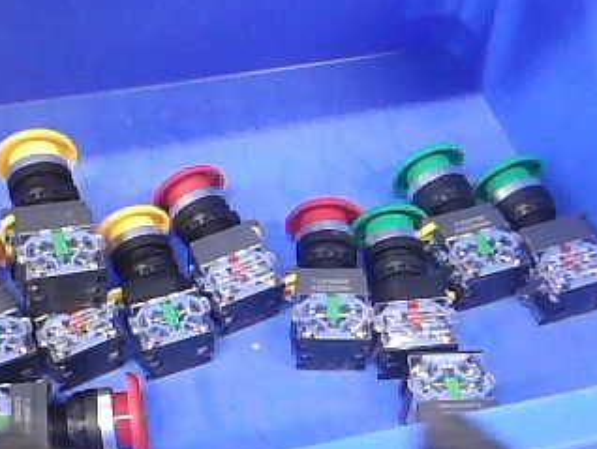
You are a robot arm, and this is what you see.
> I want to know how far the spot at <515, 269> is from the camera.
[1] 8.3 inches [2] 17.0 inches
2
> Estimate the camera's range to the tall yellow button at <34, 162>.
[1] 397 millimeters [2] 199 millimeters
1
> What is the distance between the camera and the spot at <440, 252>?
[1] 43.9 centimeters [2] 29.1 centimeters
1
